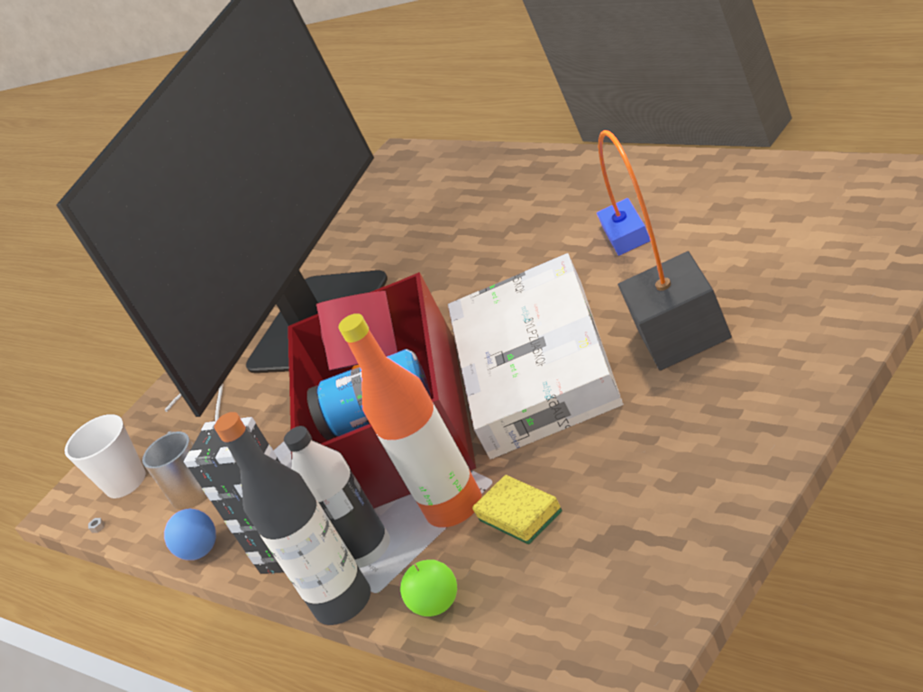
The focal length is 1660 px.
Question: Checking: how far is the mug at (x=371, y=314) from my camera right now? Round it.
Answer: 2.1 m.

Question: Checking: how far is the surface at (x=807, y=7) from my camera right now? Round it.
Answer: 4.0 m.

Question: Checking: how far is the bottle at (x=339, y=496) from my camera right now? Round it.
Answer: 2.0 m.

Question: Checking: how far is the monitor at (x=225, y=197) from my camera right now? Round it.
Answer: 2.3 m.

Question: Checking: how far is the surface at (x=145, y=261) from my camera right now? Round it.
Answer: 2.2 m.

